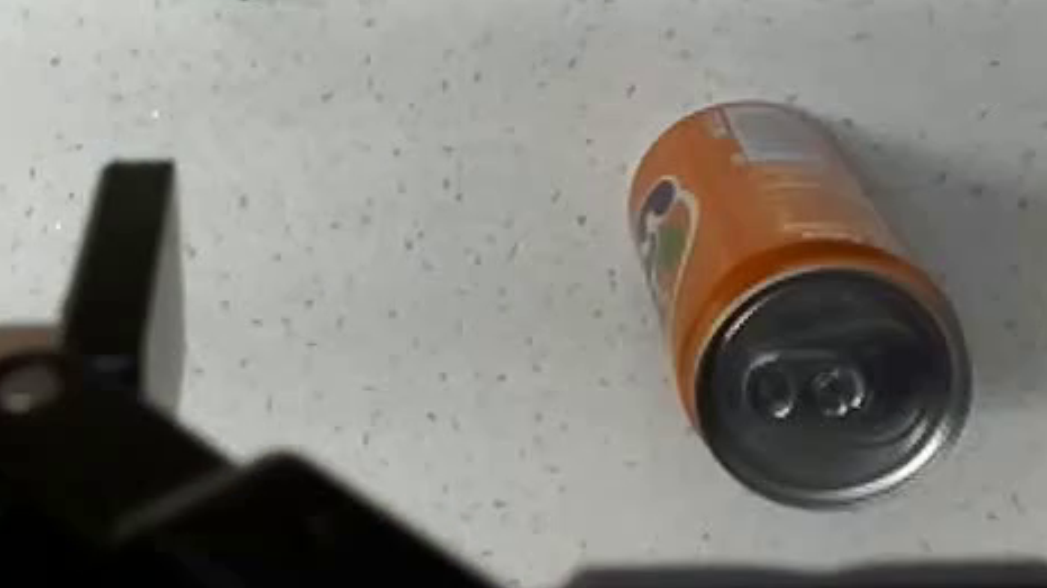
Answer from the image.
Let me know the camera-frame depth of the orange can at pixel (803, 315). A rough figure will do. about 0.32 m
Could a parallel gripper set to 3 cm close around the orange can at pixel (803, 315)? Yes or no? no
